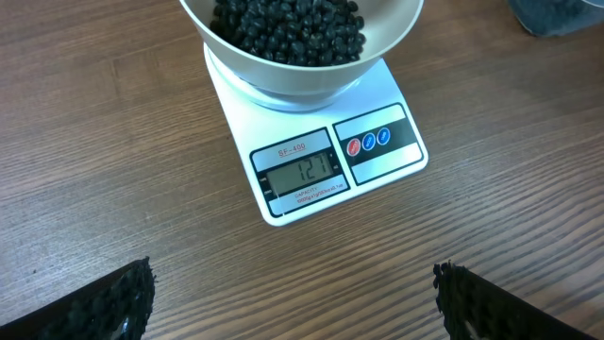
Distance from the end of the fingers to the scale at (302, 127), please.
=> 17.1 centimeters.
